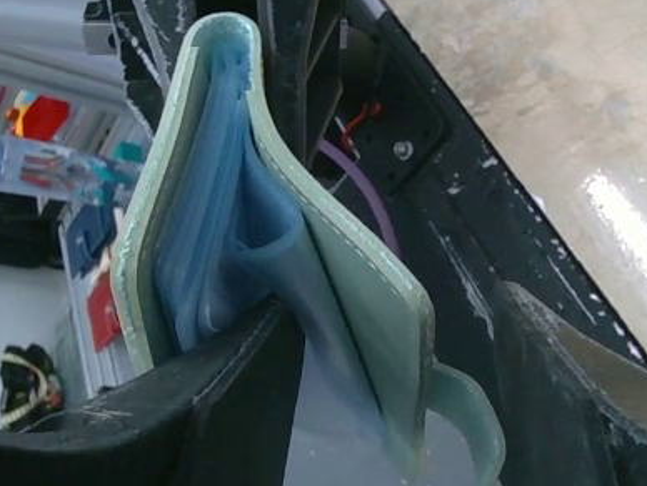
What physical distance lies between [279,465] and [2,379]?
2.715 metres

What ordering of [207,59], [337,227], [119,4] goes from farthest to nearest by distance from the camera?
1. [119,4]
2. [207,59]
3. [337,227]

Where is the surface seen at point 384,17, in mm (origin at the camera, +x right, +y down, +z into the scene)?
(46, -171, 490)

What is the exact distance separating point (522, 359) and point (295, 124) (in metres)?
0.072

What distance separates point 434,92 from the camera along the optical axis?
440 millimetres

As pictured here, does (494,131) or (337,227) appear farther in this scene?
(494,131)

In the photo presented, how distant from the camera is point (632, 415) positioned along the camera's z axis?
0.242 ft

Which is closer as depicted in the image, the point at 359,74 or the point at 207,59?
the point at 207,59

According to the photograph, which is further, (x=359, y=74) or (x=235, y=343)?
(x=359, y=74)

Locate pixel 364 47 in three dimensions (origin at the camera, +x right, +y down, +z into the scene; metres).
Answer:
(0.029, -0.137, 0.456)

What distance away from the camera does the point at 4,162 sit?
26.10 inches

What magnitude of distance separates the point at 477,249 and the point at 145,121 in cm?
26.1

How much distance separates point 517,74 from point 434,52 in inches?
3.06

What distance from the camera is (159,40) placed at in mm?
145

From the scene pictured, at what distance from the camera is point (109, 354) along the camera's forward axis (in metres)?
0.775

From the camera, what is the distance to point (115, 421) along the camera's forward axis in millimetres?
75

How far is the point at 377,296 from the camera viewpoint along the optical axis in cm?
10.8

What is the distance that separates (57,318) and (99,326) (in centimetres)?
224.3

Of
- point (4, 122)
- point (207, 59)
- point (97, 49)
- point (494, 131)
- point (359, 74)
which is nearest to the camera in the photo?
point (207, 59)

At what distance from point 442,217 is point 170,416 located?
36.2 cm

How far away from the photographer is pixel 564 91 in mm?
367

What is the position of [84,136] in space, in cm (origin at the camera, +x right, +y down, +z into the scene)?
(-35.1, -15.9, 100.8)

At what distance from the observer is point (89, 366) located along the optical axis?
807 mm
